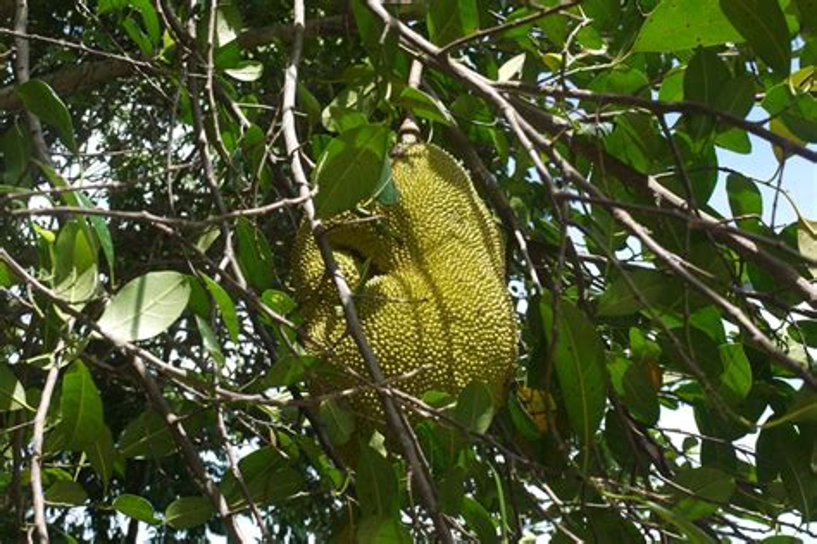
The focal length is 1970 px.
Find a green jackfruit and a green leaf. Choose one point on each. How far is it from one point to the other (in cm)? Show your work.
Green jackfruit: at (414, 286), depth ≈ 221.4 cm
Green leaf: at (578, 367), depth ≈ 196.9 cm
Difference in the image plane ≈ 18.1 cm
Depth difference = 221.4 - 196.9 = 24.5 cm
Straight-line distance = sqrt(difference in the image plane^2 + depth difference^2) = sqrt(18.1^2 + 24.5^2) = 30.5 cm
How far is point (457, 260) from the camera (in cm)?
224.5
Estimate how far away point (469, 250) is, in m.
2.275
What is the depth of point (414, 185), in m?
2.314
